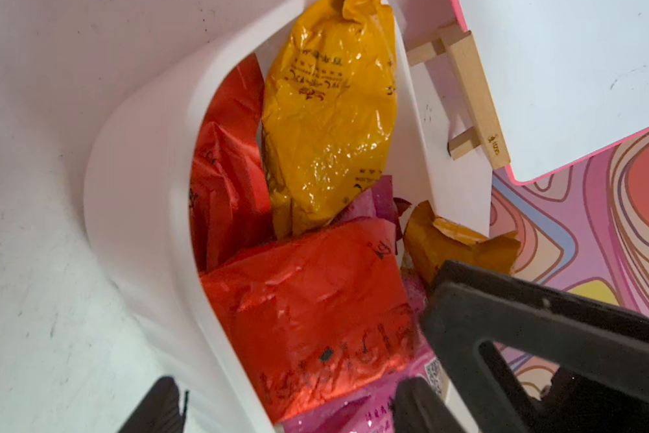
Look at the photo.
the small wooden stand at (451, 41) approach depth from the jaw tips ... 291 mm
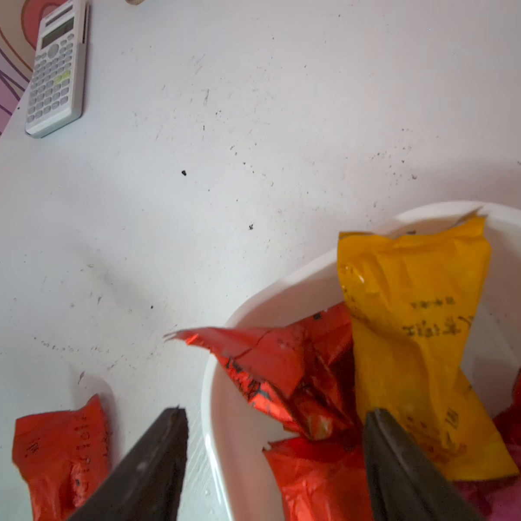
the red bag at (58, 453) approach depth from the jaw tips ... 61 mm
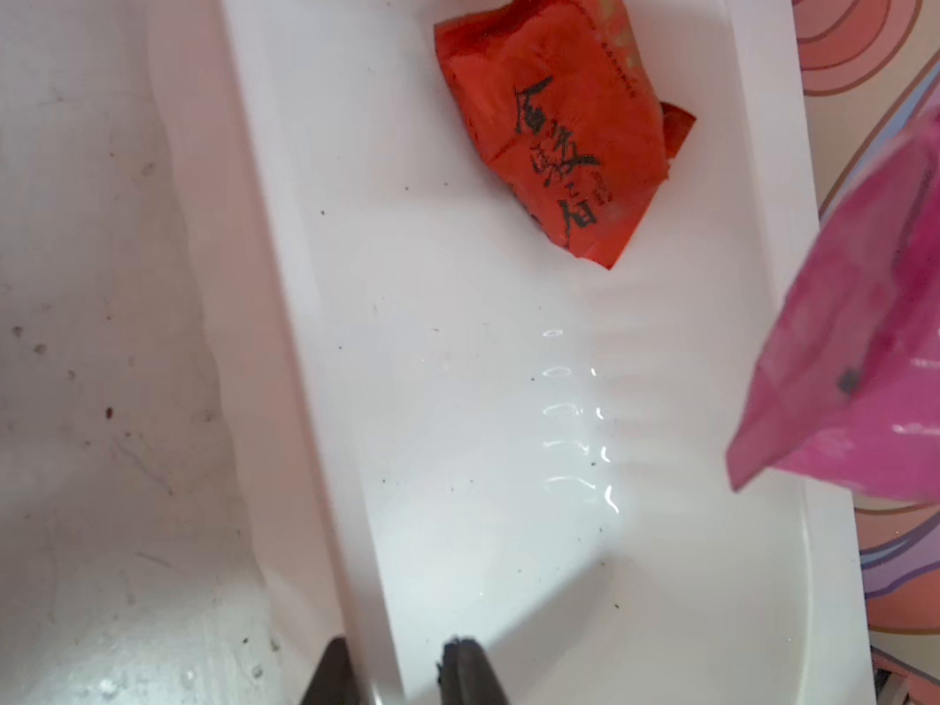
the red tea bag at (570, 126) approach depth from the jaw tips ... 134 mm
